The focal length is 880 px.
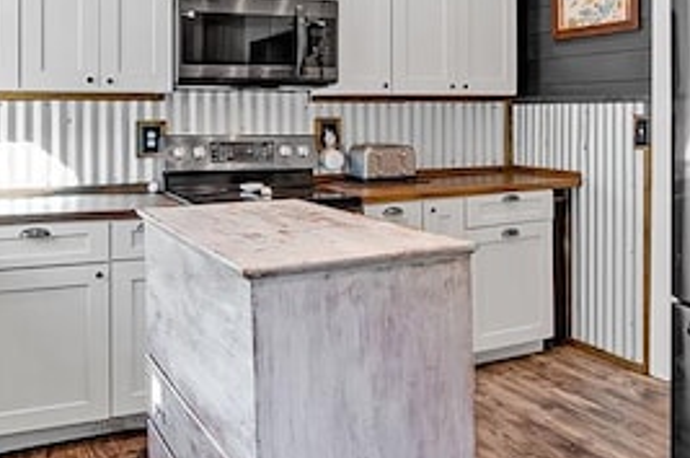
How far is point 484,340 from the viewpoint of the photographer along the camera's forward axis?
13.7 feet

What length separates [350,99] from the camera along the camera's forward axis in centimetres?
438

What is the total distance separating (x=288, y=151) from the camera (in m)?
4.23

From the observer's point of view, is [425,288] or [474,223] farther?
[474,223]

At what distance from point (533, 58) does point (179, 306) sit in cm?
299

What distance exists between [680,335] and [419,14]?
222cm

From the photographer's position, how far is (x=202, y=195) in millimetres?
3667

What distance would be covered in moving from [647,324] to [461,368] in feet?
7.58

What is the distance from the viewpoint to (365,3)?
13.5 feet

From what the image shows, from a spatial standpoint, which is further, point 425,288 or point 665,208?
point 665,208

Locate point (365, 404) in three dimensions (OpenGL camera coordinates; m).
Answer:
(0.05, -0.35, -1.87)

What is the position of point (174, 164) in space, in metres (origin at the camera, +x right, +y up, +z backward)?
(-0.74, 0.30, -3.99)

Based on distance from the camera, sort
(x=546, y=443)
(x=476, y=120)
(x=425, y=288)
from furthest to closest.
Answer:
(x=476, y=120)
(x=546, y=443)
(x=425, y=288)

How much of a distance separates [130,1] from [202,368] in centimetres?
206

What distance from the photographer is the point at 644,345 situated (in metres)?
3.99

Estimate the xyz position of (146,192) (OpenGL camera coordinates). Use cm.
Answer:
(-84, 17, -390)

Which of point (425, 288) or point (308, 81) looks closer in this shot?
point (425, 288)

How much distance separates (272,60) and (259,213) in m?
1.57

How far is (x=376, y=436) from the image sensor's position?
1.88 metres

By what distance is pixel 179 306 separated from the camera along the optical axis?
2262 mm

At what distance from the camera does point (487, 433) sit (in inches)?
136

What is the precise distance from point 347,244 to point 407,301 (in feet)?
0.60

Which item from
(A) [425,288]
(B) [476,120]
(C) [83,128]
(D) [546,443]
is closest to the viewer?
(A) [425,288]
